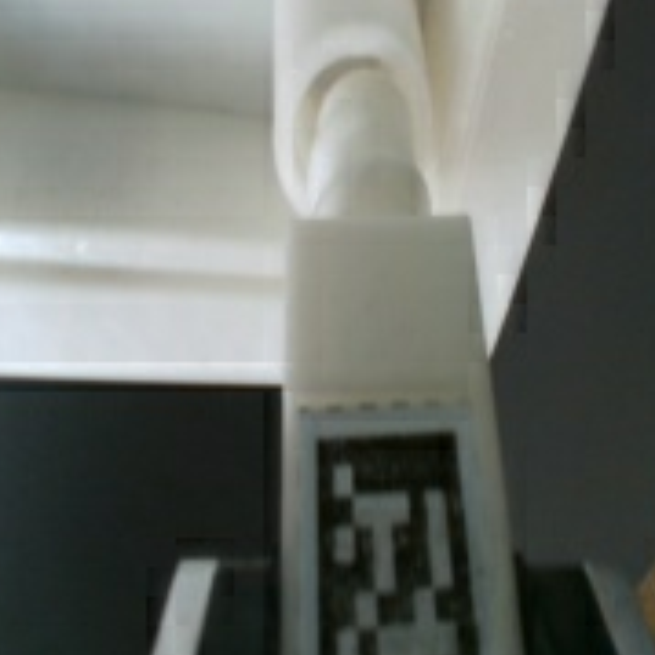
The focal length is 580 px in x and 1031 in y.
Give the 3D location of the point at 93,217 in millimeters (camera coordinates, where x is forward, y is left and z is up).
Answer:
(134, 53, 14)

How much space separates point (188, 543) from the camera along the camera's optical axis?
25.1cm

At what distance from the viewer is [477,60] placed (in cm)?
11.2

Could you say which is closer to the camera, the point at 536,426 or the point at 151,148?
the point at 151,148

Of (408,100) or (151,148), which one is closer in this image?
(408,100)

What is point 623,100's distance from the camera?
154 mm

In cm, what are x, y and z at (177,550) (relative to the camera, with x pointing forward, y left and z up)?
(25.4, 6.4, -5.4)

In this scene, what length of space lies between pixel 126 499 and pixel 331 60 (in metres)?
0.157

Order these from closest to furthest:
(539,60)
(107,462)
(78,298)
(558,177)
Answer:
(539,60) < (78,298) < (558,177) < (107,462)

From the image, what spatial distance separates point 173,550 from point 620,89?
0.198 metres

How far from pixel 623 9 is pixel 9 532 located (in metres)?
0.240

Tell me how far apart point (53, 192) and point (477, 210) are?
9.7 centimetres

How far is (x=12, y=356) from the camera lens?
14.5cm

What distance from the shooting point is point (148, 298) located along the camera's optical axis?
5.45 inches

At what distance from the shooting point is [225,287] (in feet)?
0.454

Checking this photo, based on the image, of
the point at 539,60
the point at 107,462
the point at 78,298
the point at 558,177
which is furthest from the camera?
the point at 107,462

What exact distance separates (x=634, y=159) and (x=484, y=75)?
7.7cm

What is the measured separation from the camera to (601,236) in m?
0.178

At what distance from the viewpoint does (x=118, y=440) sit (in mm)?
213

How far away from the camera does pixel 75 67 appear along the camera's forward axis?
139mm

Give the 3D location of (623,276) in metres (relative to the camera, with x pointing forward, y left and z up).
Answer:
(0.188, -0.099, 0.010)

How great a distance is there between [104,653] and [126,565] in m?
0.058

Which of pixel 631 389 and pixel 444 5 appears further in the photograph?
pixel 631 389
